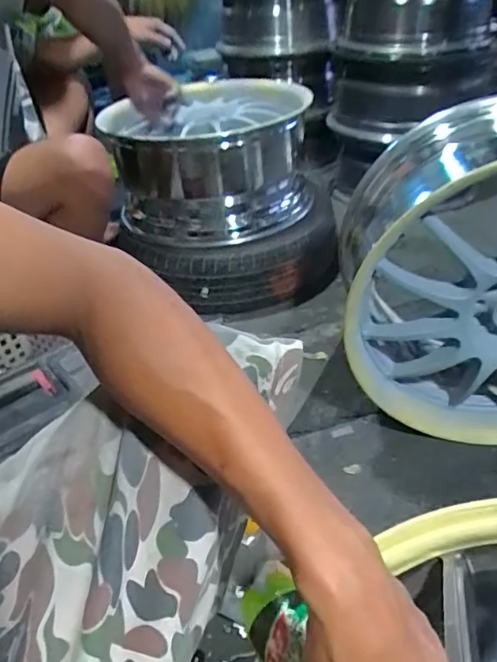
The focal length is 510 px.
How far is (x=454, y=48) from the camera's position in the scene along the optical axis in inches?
52.87

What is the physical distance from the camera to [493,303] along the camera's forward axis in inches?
29.22

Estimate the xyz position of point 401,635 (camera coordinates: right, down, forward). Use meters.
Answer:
(0.080, 0.159, 0.268)

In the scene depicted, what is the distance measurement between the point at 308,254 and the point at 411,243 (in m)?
0.33

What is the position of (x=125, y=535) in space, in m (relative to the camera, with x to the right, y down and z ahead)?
(-0.077, 0.129, 0.322)

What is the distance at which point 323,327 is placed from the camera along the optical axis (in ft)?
3.83

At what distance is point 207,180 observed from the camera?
1.13m

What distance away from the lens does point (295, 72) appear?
2.04 metres

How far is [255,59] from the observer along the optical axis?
6.104 feet

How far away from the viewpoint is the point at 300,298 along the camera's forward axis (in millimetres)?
1251

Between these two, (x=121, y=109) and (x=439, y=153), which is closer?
(x=439, y=153)

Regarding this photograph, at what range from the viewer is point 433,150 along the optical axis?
2.526 feet

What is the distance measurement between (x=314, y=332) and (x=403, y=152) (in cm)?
46.7

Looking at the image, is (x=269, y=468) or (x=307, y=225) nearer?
(x=269, y=468)

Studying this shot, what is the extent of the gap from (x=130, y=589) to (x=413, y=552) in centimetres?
22.1

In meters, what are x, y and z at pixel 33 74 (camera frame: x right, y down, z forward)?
(-0.499, -0.596, 1.188)

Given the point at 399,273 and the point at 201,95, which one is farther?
the point at 201,95

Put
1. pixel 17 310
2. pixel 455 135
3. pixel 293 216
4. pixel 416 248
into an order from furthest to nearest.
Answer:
pixel 416 248 > pixel 293 216 > pixel 455 135 > pixel 17 310

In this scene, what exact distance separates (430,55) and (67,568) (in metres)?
1.55

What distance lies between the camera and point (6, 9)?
853 millimetres

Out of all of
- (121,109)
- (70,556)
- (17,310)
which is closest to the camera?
(17,310)

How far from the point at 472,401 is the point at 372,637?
0.72 m

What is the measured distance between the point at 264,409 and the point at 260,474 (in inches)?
1.69
